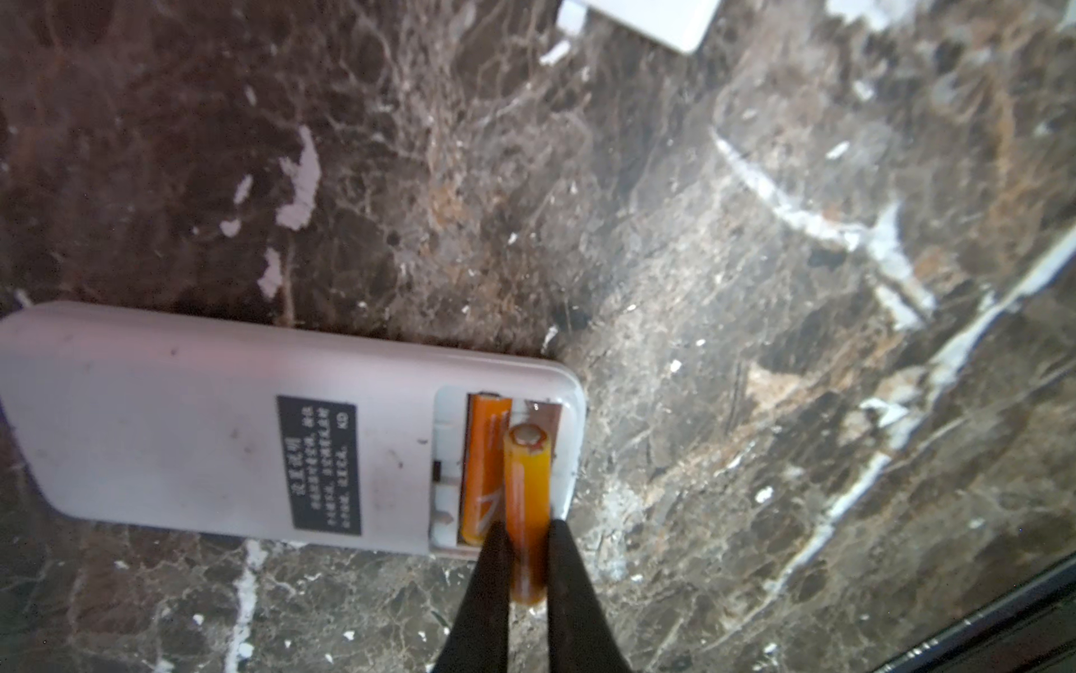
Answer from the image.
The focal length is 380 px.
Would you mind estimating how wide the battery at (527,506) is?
It's about 1.0 cm across.
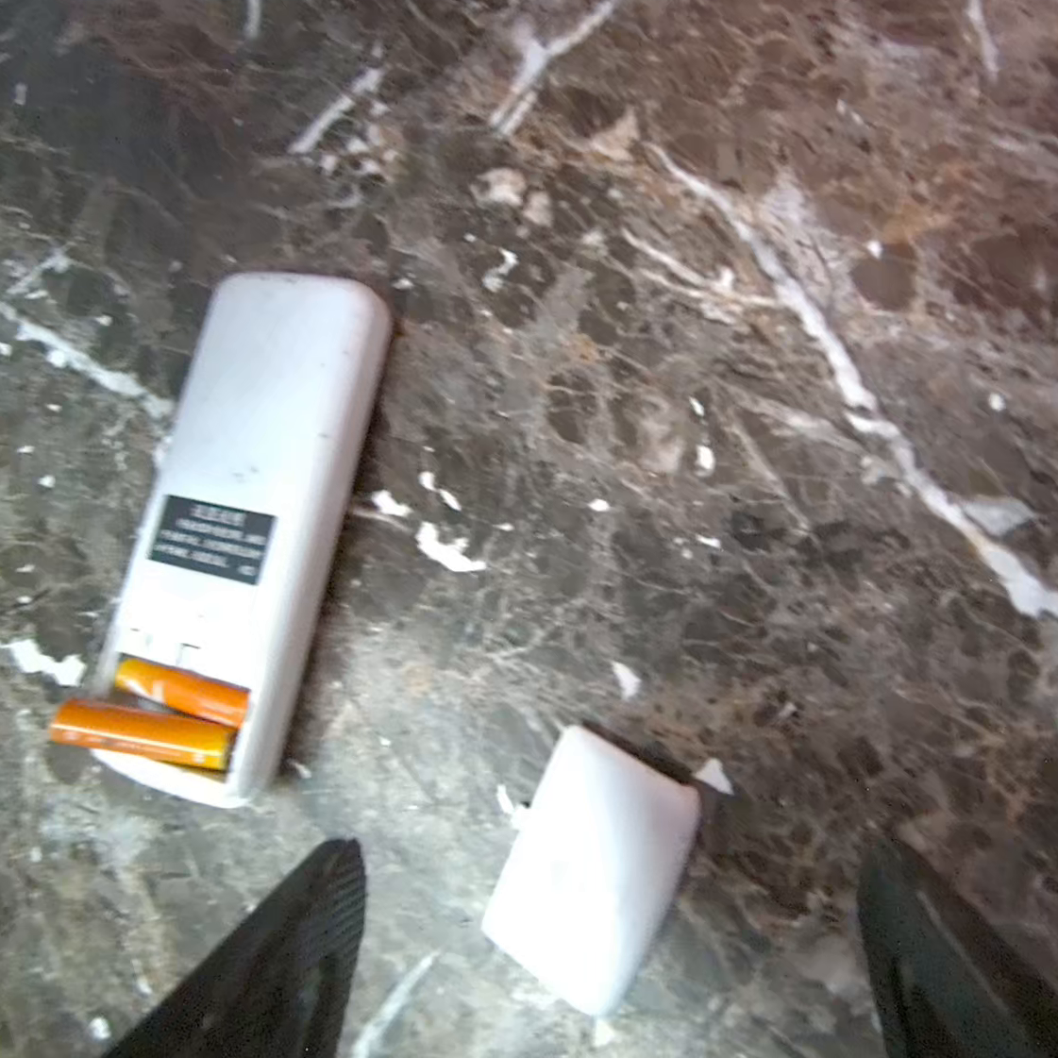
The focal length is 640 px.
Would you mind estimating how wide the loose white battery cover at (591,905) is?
It's about 3.7 cm across.
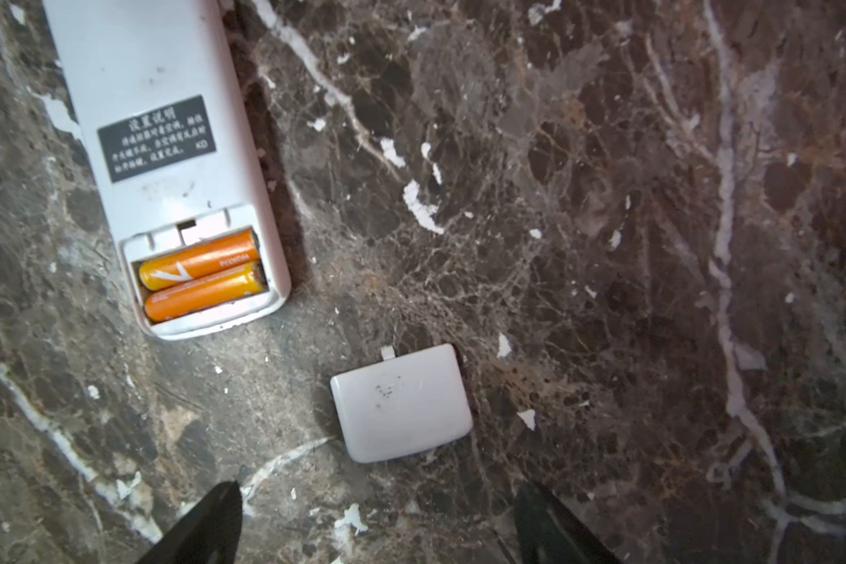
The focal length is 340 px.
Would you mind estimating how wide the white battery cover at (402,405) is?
It's about 4.9 cm across.
